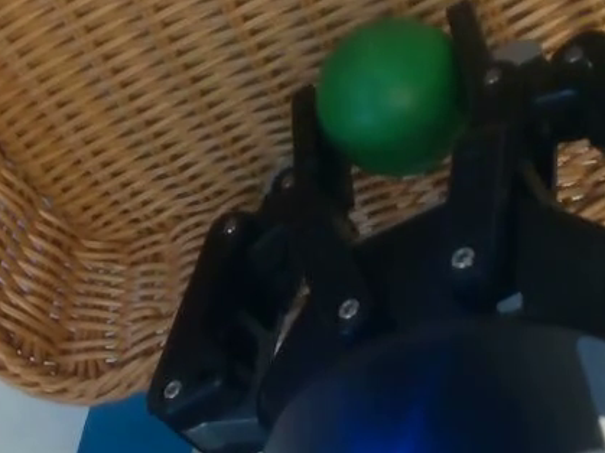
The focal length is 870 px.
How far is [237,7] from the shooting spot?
282 millimetres

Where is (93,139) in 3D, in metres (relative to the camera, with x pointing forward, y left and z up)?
(0.316, 0.076, 0.032)

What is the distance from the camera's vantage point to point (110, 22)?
0.288 meters

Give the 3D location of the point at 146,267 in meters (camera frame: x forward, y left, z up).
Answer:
(0.337, 0.060, -0.016)

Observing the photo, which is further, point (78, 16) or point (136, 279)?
point (136, 279)

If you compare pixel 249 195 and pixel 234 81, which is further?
pixel 249 195

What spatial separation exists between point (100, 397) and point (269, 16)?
149 mm

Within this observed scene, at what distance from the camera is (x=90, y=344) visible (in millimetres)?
323

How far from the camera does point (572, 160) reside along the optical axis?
0.282 metres

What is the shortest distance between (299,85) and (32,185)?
11.0cm

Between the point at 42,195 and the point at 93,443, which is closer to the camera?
the point at 42,195

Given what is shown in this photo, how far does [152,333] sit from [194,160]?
0.065 m

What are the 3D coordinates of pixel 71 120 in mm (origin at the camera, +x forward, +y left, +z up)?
(310, 82, 38)

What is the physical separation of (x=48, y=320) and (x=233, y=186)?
83 millimetres

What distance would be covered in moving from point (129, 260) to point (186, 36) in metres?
0.097

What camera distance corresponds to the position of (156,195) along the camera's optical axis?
32.9 centimetres

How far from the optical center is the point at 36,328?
31.8 cm

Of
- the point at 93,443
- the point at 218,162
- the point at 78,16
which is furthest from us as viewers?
the point at 93,443

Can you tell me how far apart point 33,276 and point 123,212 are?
1.58 inches

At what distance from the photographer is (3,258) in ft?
1.031

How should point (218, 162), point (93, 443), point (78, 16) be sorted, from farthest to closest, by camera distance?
point (93, 443) → point (218, 162) → point (78, 16)

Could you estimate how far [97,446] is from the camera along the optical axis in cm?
38.2

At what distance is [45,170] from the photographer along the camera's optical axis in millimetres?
324
